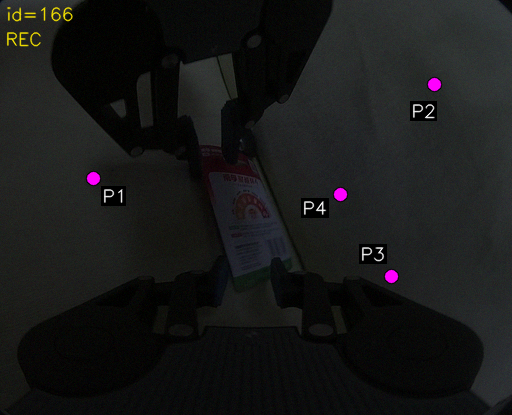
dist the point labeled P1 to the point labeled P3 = 30.4 cm
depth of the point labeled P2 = 17.6 cm
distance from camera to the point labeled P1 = 14.1 cm
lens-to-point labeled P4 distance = 26.7 cm
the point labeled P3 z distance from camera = 23.1 cm
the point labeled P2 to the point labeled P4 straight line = 17.6 cm
